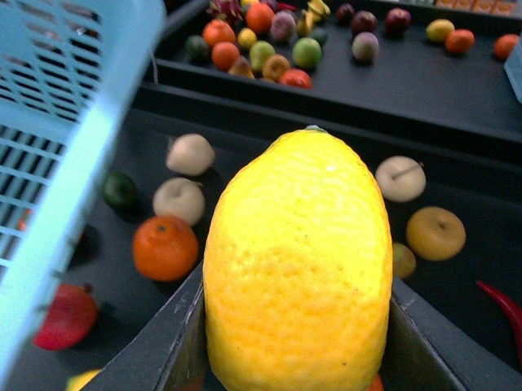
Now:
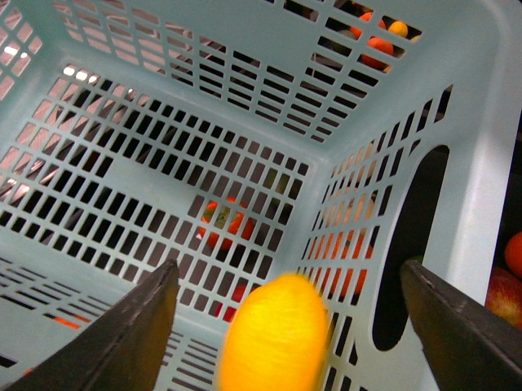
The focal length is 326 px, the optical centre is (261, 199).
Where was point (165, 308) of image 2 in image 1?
on the gripper
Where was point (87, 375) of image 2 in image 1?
on the gripper
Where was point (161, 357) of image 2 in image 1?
on the gripper
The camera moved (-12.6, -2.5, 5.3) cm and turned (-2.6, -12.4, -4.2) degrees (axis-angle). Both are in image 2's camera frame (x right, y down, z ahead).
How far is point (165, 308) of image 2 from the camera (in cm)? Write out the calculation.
Same point in image 1: it moves with the camera, so can't triangulate
Depth ≈ 9.2 cm
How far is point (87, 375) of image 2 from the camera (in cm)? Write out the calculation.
Same point in image 1: it moves with the camera, so can't triangulate
Depth ≈ 6.4 cm
